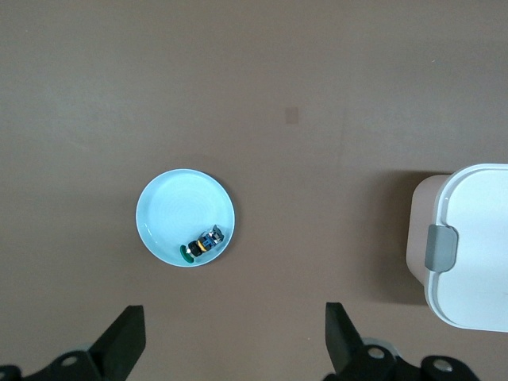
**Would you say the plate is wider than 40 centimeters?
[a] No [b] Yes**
a

